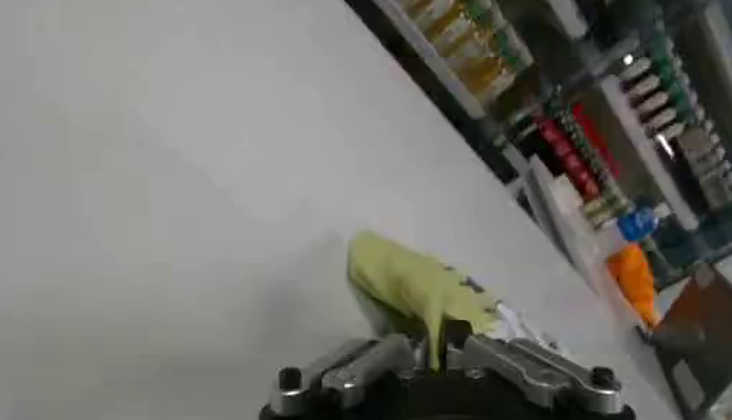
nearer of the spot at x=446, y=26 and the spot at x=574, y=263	the spot at x=574, y=263
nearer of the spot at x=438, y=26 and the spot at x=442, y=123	the spot at x=442, y=123
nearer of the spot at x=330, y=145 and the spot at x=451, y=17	the spot at x=330, y=145
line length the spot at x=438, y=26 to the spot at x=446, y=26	2.3 cm
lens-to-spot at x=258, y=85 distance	29.1 cm
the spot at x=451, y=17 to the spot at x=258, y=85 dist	109.0 cm
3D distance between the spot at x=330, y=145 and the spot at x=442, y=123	30.9 cm
